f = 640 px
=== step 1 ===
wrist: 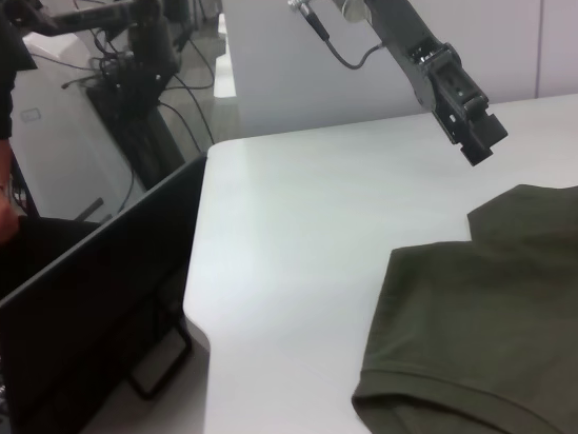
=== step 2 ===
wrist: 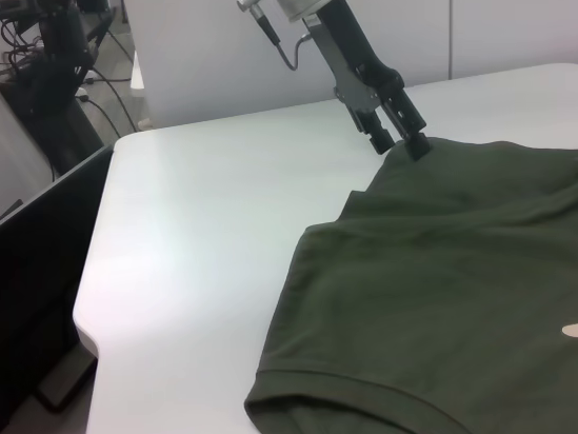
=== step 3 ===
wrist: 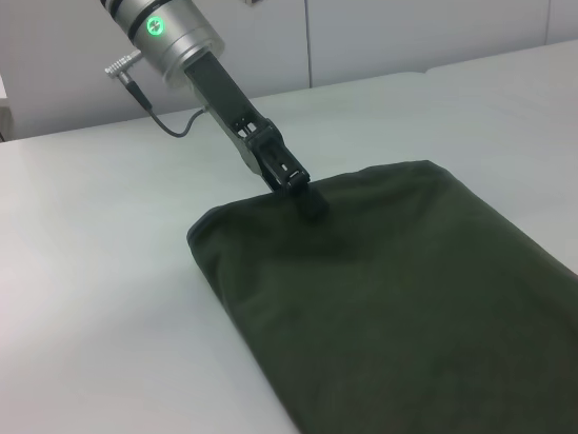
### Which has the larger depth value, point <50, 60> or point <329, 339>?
point <50, 60>

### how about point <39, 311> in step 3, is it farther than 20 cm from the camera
yep

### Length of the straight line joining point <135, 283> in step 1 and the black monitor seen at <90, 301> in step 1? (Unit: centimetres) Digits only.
7.5

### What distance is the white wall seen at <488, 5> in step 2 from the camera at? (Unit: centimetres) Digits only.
78.6

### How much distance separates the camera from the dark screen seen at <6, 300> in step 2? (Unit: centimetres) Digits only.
61.5

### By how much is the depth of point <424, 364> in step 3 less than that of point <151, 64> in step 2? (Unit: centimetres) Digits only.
39.8

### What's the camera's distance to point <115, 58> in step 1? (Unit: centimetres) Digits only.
159.3

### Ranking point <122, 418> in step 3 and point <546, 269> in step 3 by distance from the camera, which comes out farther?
point <546, 269> in step 3

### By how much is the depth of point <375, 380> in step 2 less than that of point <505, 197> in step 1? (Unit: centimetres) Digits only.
22.3

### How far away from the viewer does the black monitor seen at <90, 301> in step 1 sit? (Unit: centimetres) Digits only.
63.5

